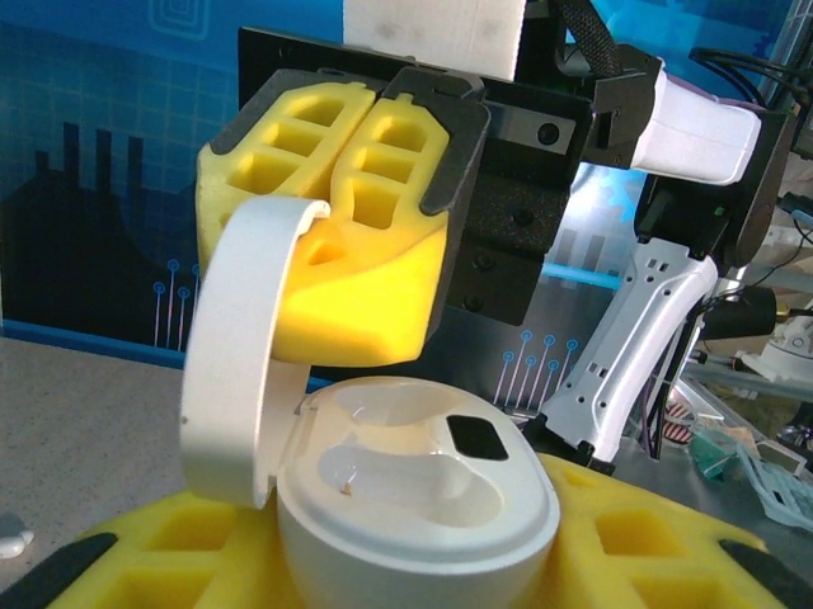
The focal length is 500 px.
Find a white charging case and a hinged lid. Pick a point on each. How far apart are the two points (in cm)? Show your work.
White charging case: pixel (416, 500), depth ≈ 6.6 cm
Hinged lid: pixel (233, 444), depth ≈ 5.8 cm
Gap across the image ≈ 2.4 cm
Depth gap = 6.6 − 5.8 = 0.8 cm
Straight-line distance = √(gap across the image² + depth gap²) = √(2.4² + 0.8²) = 2.5 cm
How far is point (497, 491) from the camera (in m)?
0.064
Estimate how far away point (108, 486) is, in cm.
46.9
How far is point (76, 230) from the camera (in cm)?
70.0
